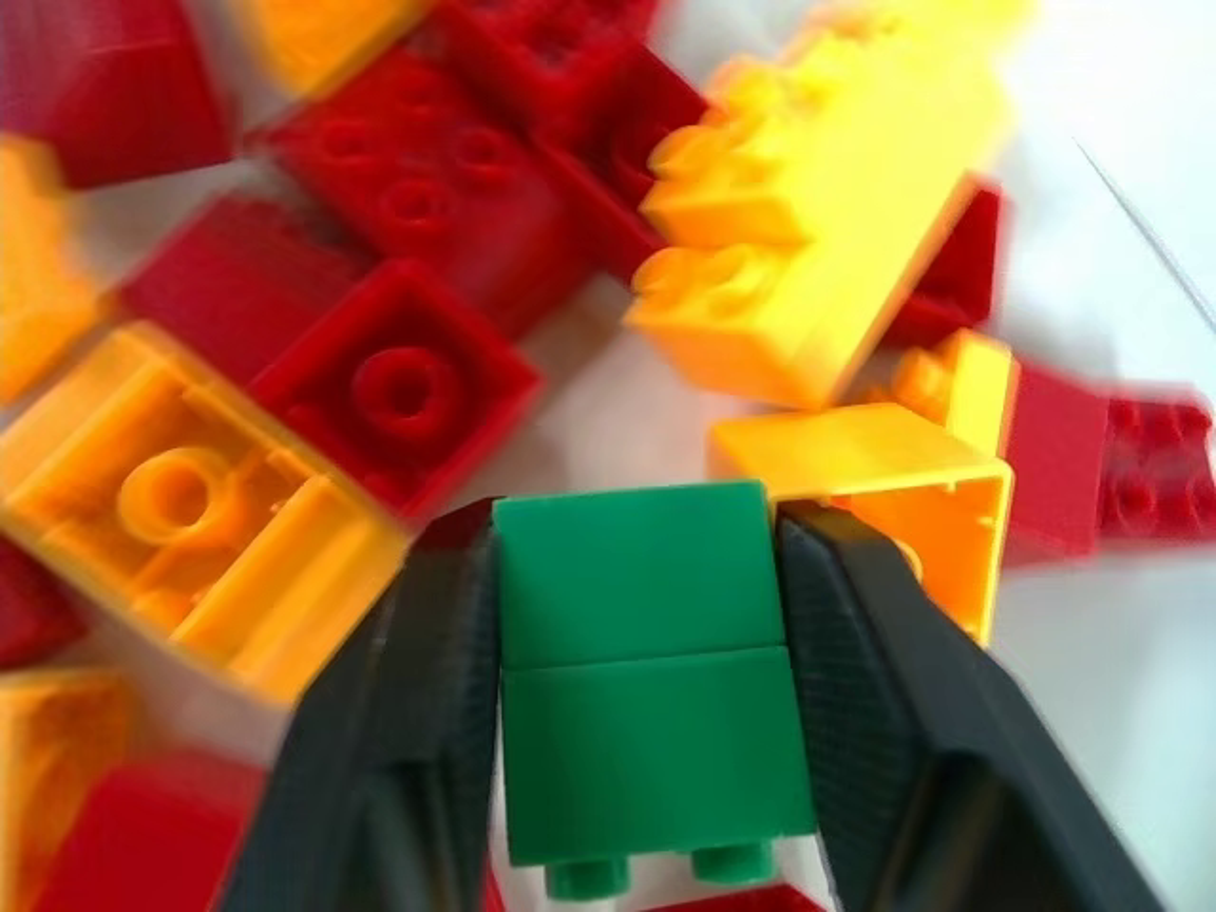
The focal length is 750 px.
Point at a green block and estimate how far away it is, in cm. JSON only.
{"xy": [648, 702], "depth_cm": 8.1}
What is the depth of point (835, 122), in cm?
10.3
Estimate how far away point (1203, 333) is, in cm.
15.6
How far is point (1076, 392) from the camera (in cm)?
12.0
